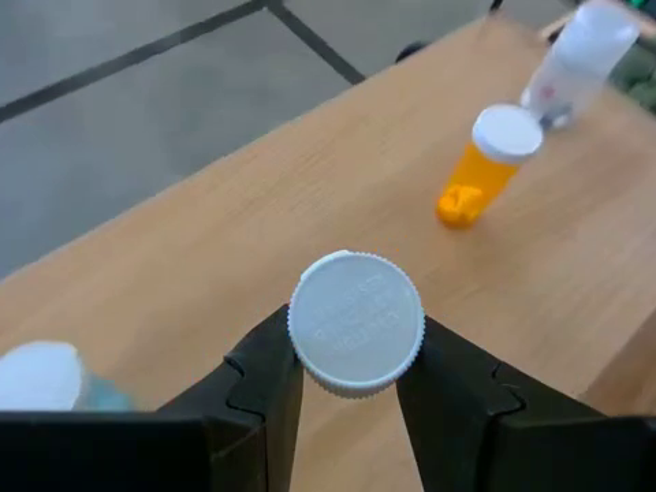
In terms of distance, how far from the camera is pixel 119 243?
0.202 metres

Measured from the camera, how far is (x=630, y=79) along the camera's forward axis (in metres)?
0.295

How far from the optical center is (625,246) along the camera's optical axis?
0.226 meters

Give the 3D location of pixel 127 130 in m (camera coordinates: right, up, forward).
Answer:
(-0.640, 0.369, 1.392)

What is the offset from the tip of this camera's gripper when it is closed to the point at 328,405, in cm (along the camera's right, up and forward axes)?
(-0.7, -4.4, 6.7)

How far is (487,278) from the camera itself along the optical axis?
8.31 inches

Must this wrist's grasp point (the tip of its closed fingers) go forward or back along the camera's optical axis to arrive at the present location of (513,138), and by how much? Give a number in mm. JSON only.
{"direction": "forward", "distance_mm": 59}

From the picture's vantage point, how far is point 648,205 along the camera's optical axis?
23.9cm

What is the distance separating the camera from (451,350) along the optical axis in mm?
80

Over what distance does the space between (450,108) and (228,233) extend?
0.489 feet

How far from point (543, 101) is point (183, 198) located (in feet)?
0.681

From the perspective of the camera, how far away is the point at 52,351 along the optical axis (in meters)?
0.118

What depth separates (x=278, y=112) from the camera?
1.463 metres

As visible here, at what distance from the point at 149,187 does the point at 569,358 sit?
128.2 centimetres

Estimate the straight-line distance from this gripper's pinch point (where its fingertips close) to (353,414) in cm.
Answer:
8.2

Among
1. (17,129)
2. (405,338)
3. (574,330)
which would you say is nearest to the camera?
(405,338)

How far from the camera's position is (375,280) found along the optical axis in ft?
0.291

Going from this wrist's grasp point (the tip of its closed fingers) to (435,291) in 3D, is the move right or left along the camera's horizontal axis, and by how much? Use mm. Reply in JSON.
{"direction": "right", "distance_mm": 42}

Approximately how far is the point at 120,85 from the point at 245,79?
421mm

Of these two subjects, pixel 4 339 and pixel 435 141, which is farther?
pixel 435 141

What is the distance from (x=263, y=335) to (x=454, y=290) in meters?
0.140

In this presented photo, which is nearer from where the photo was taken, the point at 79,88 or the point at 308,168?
the point at 308,168

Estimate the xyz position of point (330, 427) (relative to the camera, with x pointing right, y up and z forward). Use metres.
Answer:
(0.001, -0.071, 0.173)

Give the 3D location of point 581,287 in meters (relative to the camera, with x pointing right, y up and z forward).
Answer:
(0.120, -0.020, 0.213)

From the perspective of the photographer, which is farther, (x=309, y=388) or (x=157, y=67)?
(x=157, y=67)

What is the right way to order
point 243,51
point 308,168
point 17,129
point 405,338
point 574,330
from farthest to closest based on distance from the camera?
point 243,51 > point 17,129 > point 308,168 > point 574,330 > point 405,338

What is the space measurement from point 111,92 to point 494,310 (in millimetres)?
1595
